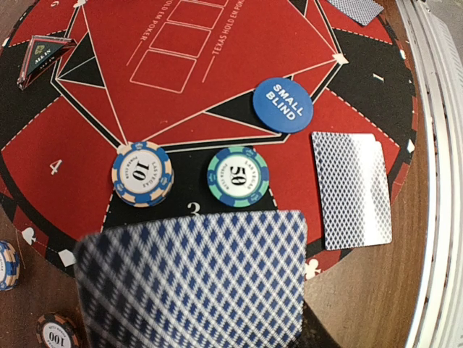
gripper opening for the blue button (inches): 1.9
